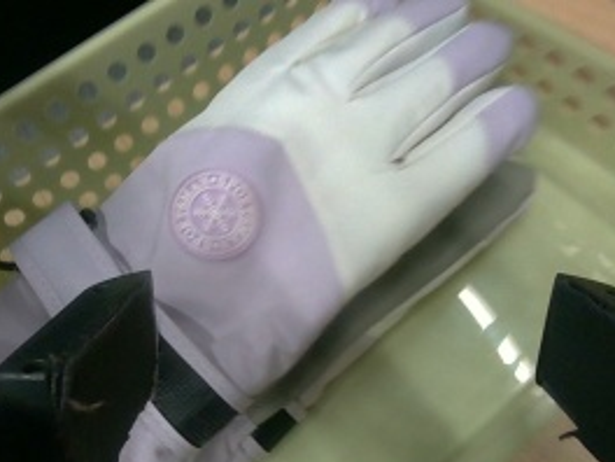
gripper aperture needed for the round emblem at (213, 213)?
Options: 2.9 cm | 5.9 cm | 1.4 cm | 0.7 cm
2.9 cm
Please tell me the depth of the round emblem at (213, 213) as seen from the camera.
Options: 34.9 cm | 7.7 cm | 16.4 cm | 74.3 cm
16.4 cm
